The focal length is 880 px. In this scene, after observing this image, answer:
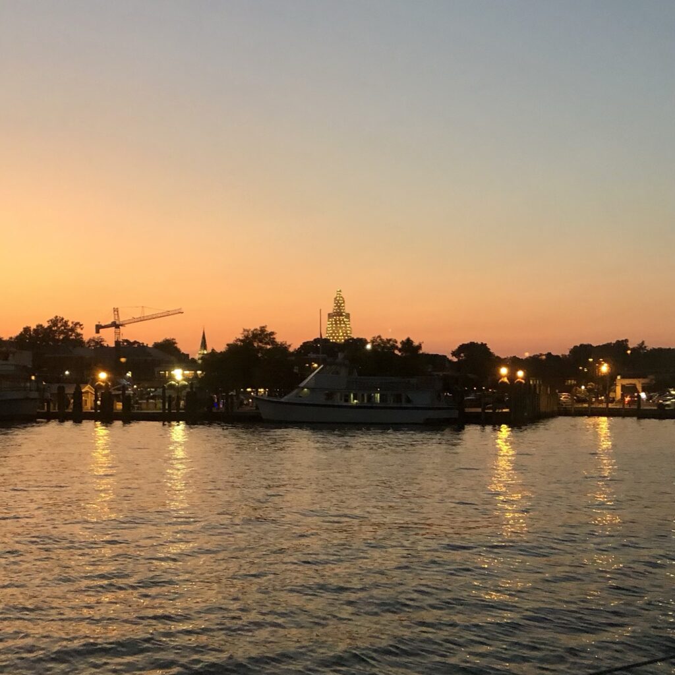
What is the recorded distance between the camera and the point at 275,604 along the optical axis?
17.3 metres

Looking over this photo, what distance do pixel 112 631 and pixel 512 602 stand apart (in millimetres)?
7533

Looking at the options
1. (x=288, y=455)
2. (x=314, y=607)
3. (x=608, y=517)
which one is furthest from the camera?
(x=288, y=455)

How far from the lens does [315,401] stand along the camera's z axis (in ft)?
254

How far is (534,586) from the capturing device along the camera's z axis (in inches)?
727

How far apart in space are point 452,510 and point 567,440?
35.1 metres

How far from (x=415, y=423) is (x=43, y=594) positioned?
61.9 meters

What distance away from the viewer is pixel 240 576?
19516 mm

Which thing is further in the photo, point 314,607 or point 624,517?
point 624,517

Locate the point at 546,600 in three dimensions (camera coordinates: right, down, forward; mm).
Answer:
(4099, 5157, 17312)

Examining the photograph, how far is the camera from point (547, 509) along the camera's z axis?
29.2m

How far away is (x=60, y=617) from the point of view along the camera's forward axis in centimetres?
1630

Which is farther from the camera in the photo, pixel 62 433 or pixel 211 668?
pixel 62 433

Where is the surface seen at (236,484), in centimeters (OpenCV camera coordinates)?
(-412, 600, 3619)

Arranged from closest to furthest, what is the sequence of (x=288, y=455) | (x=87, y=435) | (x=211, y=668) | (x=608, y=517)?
(x=211, y=668)
(x=608, y=517)
(x=288, y=455)
(x=87, y=435)

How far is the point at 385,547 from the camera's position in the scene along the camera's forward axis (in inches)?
892

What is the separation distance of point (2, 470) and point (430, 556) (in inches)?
1010

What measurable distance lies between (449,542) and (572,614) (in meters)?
7.10

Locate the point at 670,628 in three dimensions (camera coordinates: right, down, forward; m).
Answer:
(5.77, 5.05, 15.34)

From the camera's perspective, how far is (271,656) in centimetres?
1427

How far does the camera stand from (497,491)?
34094 millimetres

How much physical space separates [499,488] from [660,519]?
8.79 metres
